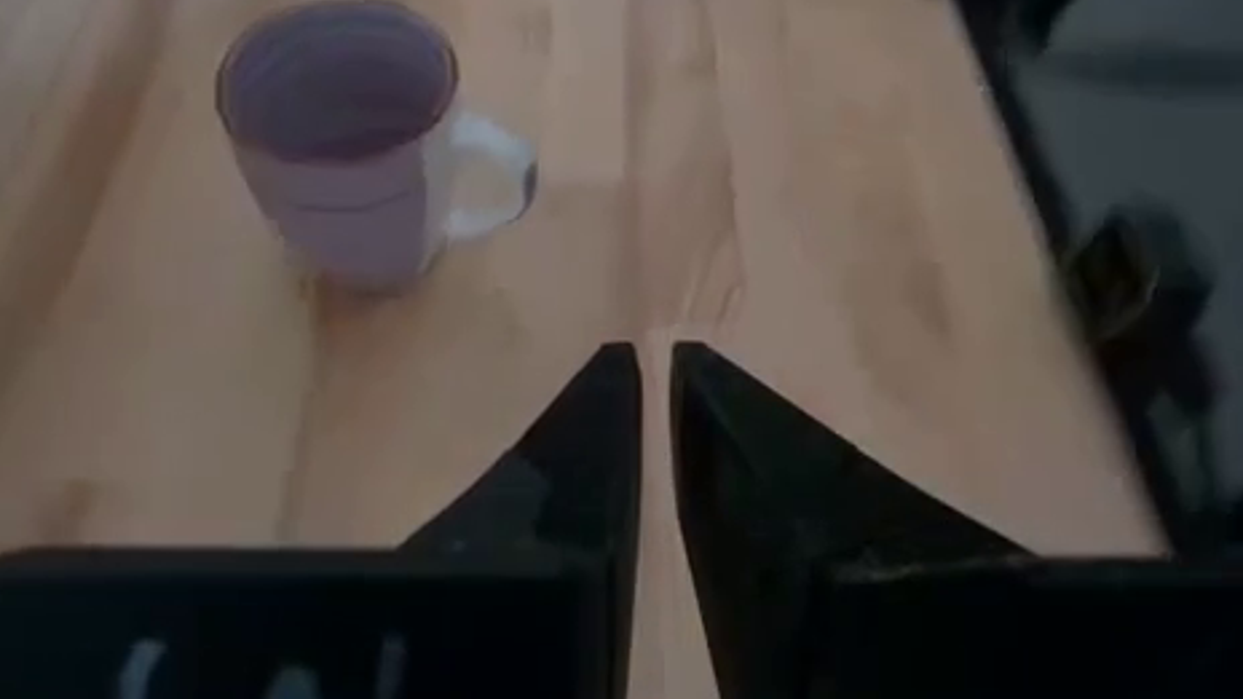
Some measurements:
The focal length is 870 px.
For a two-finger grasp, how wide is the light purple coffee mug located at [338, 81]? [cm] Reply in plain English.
The width of the light purple coffee mug located at [338, 81] is 8.7 cm.

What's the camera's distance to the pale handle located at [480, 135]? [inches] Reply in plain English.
The z-distance from the camera to the pale handle located at [480, 135] is 12.8 in.

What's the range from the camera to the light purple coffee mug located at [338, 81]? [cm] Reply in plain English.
Seen from the camera, the light purple coffee mug located at [338, 81] lies at a depth of 35.0 cm.

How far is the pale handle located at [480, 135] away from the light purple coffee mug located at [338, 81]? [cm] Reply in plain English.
In the real scene, the pale handle located at [480, 135] and the light purple coffee mug located at [338, 81] are separated by 7.0 cm, point to point.

